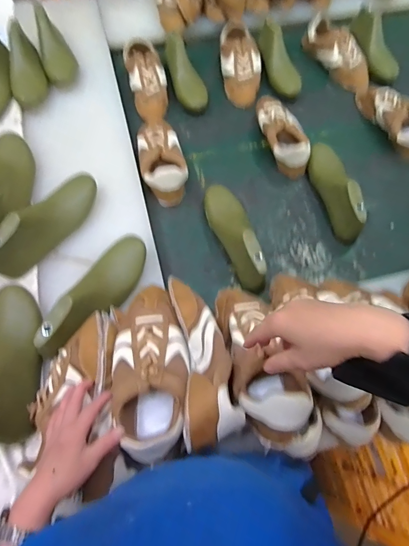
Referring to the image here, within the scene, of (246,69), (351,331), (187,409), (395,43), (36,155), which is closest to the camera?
(351,331)

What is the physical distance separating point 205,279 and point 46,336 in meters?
0.312

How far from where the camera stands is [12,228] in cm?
57.1

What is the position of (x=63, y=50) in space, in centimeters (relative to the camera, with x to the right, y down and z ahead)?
(-36.6, -57.7, 86.3)

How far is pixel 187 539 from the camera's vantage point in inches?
8.84

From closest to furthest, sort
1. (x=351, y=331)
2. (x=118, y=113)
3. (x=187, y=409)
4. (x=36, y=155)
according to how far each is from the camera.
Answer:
(x=351, y=331), (x=187, y=409), (x=36, y=155), (x=118, y=113)

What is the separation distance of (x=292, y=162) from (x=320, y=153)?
6.3 cm

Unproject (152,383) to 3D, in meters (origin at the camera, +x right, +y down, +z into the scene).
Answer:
(-0.068, 0.146, 0.442)

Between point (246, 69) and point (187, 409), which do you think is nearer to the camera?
point (187, 409)

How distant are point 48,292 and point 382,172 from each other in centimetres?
81.8

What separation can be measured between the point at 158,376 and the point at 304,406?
0.188m

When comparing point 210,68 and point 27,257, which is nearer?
point 27,257

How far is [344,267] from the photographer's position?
0.716 m

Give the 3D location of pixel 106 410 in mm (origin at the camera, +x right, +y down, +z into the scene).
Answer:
(-136, 189, 463)

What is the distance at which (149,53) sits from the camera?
2.855 feet

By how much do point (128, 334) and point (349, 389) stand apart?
0.310 m

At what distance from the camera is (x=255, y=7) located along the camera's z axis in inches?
39.59

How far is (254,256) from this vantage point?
0.624m

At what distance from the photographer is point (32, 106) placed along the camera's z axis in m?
0.797

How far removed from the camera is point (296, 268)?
717mm

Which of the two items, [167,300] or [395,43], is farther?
[395,43]

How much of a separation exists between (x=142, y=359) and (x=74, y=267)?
0.285 meters

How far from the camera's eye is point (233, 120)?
35.16 inches
